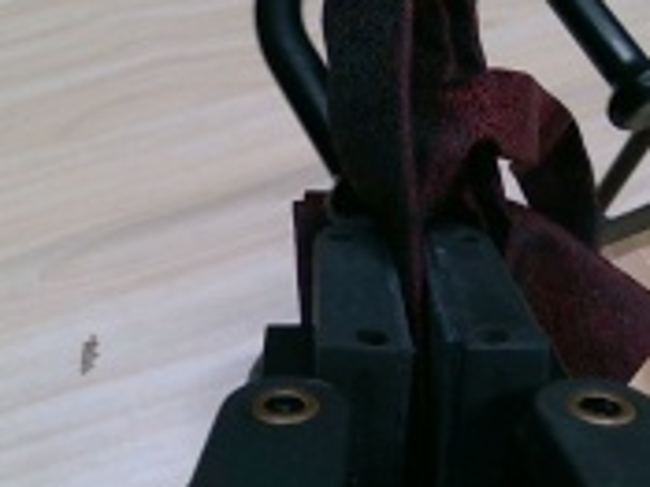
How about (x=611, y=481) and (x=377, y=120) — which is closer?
(x=611, y=481)

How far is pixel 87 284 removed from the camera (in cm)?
31.0

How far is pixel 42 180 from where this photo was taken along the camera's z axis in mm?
336

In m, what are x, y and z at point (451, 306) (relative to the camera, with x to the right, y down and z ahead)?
(0.014, 0.007, 0.089)

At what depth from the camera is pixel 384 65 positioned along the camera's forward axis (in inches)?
3.97

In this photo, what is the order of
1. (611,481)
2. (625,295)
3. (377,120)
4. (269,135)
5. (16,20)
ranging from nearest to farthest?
(611,481) < (377,120) < (625,295) < (269,135) < (16,20)

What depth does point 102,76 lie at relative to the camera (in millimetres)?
370

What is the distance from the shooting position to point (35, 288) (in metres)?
0.308

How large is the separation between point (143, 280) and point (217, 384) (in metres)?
0.053

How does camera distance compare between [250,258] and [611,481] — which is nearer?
[611,481]

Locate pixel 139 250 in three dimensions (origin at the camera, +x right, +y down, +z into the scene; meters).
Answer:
(-0.073, 0.003, 0.319)

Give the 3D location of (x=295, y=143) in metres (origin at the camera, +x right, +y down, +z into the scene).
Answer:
(-0.013, -0.043, 0.354)

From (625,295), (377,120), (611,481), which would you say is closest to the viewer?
(611,481)

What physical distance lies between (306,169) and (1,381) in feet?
0.483

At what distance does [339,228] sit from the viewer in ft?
0.354

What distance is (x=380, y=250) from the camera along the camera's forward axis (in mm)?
100

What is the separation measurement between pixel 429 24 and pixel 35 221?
244 millimetres

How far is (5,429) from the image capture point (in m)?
0.276

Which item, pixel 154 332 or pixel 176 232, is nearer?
pixel 154 332

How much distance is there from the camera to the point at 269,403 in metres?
0.076

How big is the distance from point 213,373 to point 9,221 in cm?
10.8

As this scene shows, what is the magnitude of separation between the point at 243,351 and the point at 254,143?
0.328 ft
